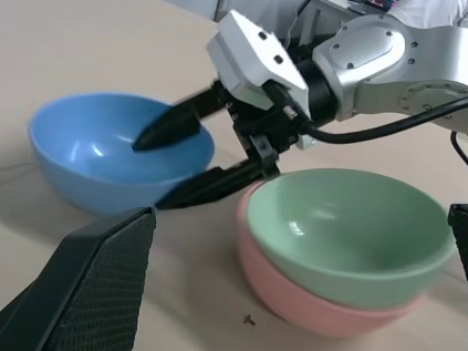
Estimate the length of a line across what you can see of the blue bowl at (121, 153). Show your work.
Actual size ≈ 12.3 cm
Opposite edges: (35, 153), (212, 153)
Size in pixels = 212 - 35 = 177 px
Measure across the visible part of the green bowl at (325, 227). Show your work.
Actual size ≈ 12.4 cm
Opposite edges: (249, 202), (444, 267)
Size in pixels = √((444 - 249)² + (267 - 202)²) = 206 px
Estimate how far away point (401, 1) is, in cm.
115.8
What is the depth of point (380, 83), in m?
0.29
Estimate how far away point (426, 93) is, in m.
0.28
